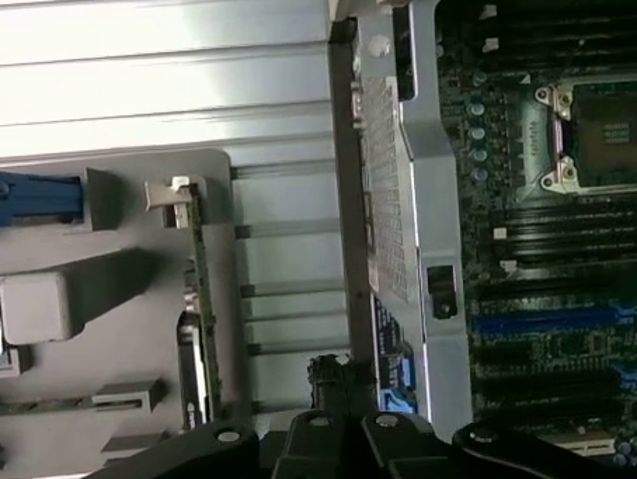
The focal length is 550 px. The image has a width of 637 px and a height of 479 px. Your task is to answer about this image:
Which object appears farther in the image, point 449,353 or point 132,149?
point 132,149

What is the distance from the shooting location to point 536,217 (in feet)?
1.166

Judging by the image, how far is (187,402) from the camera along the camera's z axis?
11.65 inches

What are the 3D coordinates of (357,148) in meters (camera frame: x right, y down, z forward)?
(0.025, -0.058, 0.351)

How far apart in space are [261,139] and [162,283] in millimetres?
116

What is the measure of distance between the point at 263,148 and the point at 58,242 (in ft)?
0.488

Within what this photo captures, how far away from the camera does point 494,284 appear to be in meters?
0.358

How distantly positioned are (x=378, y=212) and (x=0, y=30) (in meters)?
0.282

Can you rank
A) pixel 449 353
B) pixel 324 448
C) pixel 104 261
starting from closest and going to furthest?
pixel 324 448, pixel 449 353, pixel 104 261

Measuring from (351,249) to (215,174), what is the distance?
0.334 ft

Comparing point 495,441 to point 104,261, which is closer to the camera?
point 495,441

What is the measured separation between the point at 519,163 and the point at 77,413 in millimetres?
318

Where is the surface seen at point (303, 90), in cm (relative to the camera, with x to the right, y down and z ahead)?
(-1.0, -9.9, 36.4)

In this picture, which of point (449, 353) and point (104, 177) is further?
point (104, 177)

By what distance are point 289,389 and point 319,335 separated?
4.3cm

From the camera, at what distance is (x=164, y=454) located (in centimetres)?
9.5

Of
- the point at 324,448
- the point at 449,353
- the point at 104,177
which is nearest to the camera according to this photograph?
the point at 324,448

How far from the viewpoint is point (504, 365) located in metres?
0.363

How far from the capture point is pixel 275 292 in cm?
37.5

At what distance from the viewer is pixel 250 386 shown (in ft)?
1.243

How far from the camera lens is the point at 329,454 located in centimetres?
9.5

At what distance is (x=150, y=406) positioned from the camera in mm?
348

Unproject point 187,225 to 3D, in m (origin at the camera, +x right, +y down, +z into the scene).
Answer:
(-0.068, -0.007, 0.287)
